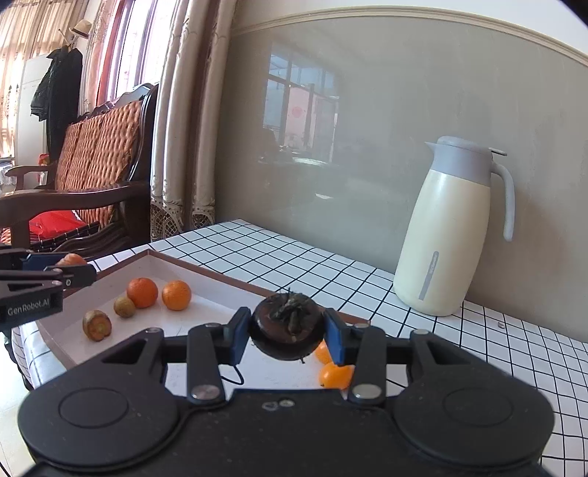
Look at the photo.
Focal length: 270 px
1. Report the depth value at the carrot stub located at column 96, row 325. [mm]
244
2. What distance is pixel column 74, row 239 from the camera at in mm?
653
3. Distance of pixel column 212, row 433 from camera < 80 millimetres? Reply YES or NO.
YES
4. From the camera, how far is pixel column 126, row 255 in mm?
444
